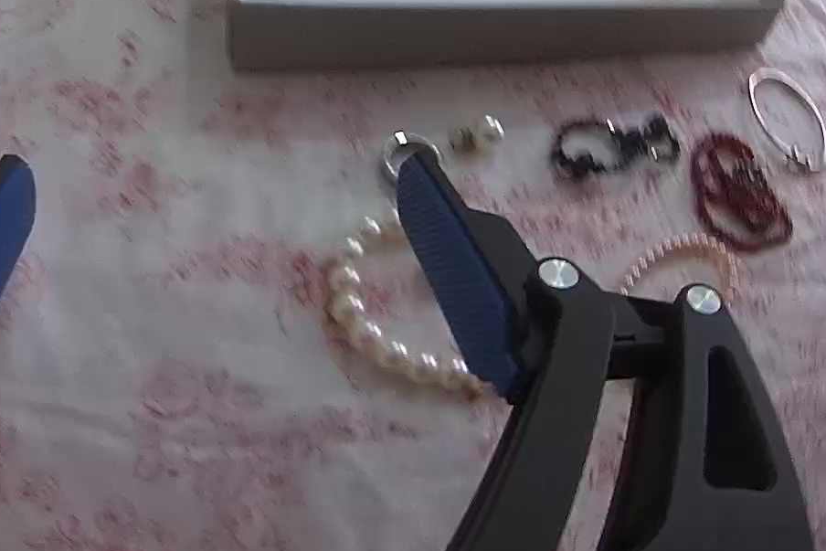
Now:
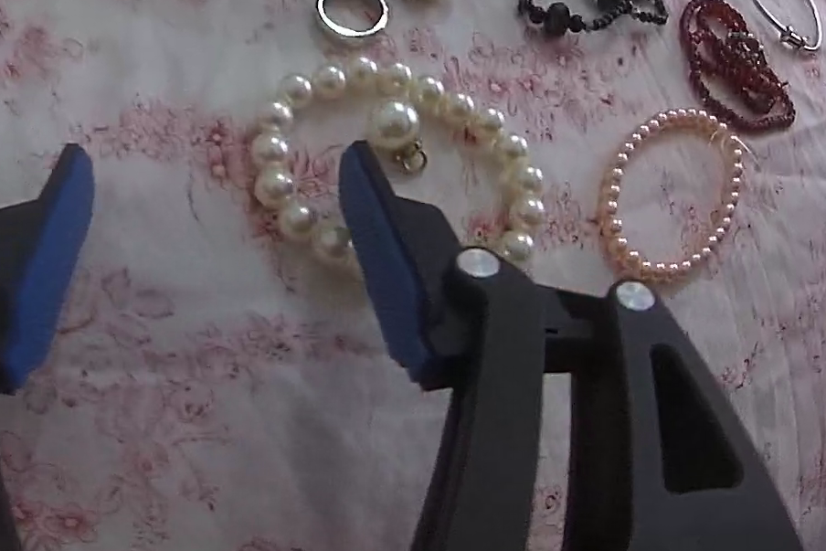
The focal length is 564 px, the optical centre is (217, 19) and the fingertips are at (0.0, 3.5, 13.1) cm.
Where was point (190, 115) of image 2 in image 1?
[278, 248]
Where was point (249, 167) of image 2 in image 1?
[327, 291]
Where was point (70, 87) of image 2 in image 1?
[178, 219]
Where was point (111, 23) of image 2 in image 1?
[211, 165]
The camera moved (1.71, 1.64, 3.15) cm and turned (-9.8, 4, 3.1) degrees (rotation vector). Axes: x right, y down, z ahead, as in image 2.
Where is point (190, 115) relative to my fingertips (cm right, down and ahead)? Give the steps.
In image 1: (278, 248)
Lens distortion: too large to triangulate
Depth by eye: about 14.1 cm
Right of the camera = (x - centre x) * depth / focal length = (190 - 217) * 14.1 / 564 = -0.7 cm
Down from the camera = (y - centre y) * depth / focal length = (115 - 19) * 14.1 / 564 = 2.4 cm
From the fingertips = (right, down, depth) - fingertips = (-0.7, 2.4, 14.1) - (0.0, 3.5, 13.1) = (-0.7, -1.1, 1.0) cm
Between the fingers? maybe
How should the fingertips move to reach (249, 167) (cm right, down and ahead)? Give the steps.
In image 1: (327, 291)
Lens distortion: too large to triangulate
Depth by eye: about 13.2 cm
Right of the camera = (x - centre x) * depth / focal length = (249 - 217) * 13.2 / 564 = 0.7 cm
Down from the camera = (y - centre y) * depth / focal length = (167 - 19) * 13.2 / 564 = 3.5 cm
From the fingertips = (right, down, depth) - fingertips = (0.7, 3.5, 13.2) - (0.0, 3.5, 13.1) = (0.7, 0.0, 0.1) cm
Between the fingers? yes
